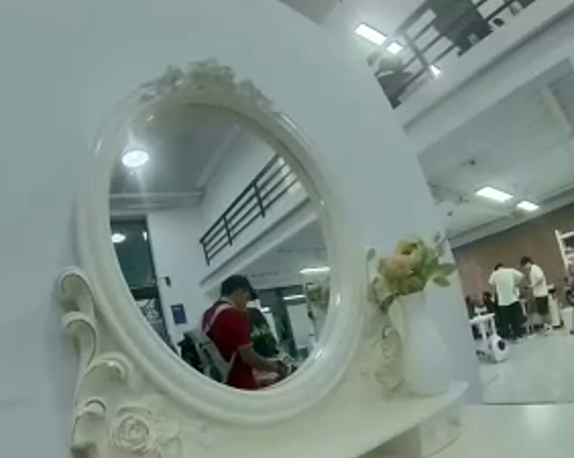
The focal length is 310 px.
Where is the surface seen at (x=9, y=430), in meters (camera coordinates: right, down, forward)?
(-0.358, 0.244, 0.236)

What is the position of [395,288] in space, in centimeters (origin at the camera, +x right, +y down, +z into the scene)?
(21.6, 10.8, 60.2)

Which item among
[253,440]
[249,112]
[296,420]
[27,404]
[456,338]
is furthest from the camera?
[456,338]

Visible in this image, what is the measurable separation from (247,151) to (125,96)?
27.8 centimetres

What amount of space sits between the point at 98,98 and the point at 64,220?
0.906ft

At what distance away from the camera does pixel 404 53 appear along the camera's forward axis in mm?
3358

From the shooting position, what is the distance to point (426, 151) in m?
3.18

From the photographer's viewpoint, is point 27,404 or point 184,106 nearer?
point 27,404

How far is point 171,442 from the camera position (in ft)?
1.05

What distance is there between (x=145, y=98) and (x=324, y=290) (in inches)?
20.01

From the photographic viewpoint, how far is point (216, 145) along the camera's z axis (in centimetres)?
65.1

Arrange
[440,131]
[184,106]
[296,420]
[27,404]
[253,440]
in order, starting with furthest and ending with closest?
1. [440,131]
2. [184,106]
3. [296,420]
4. [253,440]
5. [27,404]

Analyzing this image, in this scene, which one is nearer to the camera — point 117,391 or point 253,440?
point 117,391

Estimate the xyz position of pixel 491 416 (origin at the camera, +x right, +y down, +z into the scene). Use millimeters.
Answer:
(454, 355, 533)

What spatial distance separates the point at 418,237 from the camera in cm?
61.6

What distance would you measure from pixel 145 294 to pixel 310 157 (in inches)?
18.21

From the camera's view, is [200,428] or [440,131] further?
[440,131]

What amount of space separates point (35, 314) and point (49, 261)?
8.3 centimetres

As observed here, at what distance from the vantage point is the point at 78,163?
18.06 inches

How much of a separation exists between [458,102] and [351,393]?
296.7 cm

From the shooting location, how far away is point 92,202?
393mm

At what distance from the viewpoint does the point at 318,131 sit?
0.85 m

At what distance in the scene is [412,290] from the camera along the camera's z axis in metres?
0.59
